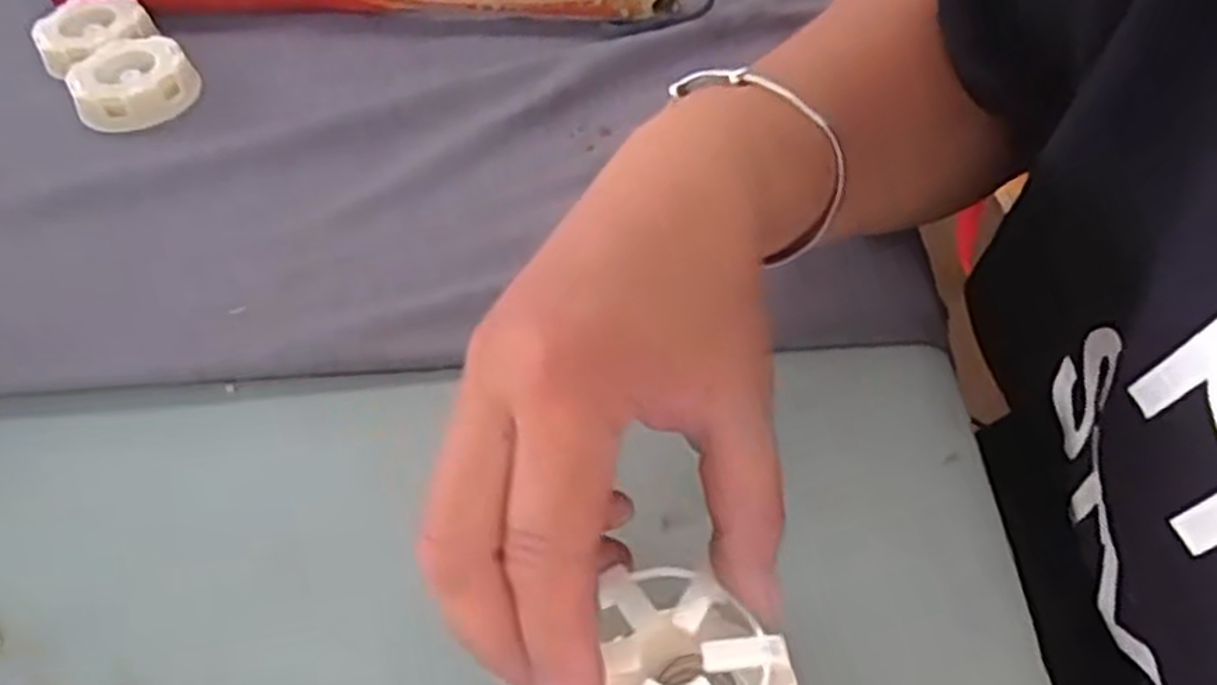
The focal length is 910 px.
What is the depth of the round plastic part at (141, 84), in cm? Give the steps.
Edges: (63, 81), (202, 81)
Real size ≈ 7.4 cm
Apparent size = 202 − 63 = 139 px
Distance = focal length × real size / apparent size = 910 × 7.4 / 139 = 48.4 cm
